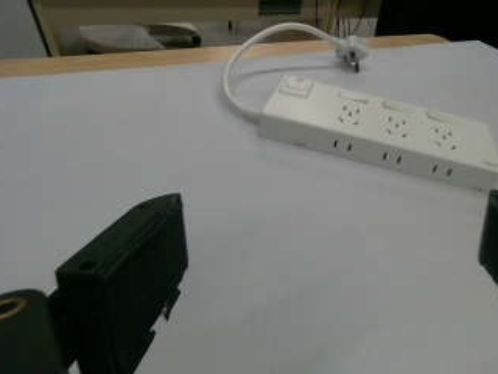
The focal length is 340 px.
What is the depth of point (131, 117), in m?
0.305
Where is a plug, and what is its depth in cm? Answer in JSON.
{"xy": [354, 49], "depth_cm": 43.0}
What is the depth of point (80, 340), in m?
0.062
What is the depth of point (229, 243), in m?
0.218
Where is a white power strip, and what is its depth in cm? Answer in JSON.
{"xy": [413, 139], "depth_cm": 29.6}
